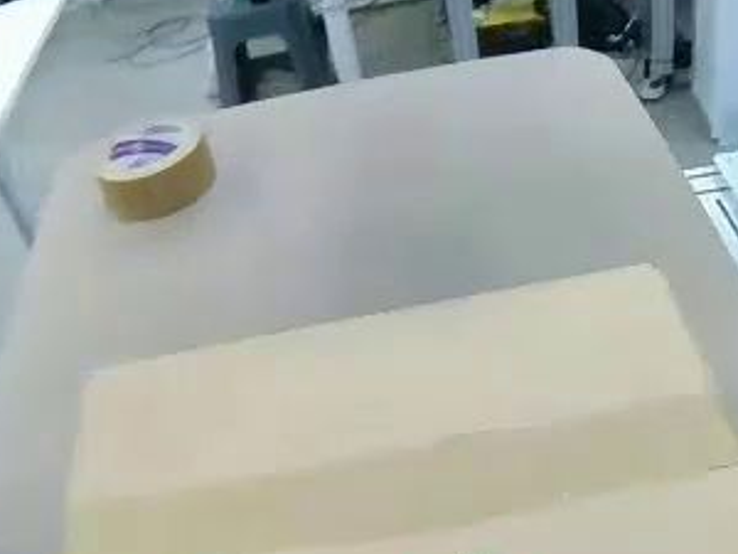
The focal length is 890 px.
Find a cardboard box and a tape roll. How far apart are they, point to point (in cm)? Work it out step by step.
Cardboard box: at (276, 488), depth: about 44.0 cm
Tape roll: at (161, 168), depth: about 75.4 cm
Gap in the image plane: about 27.5 cm
Depth gap = 75.4 - 44.0 = 31.4 cm
Distance = sqrt(gap in the image plane^2 + depth gap^2) = sqrt(27.5^2 + 31.4^2) = 41.7 cm
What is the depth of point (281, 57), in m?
2.65
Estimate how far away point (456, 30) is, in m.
2.17
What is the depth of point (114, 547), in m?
0.43
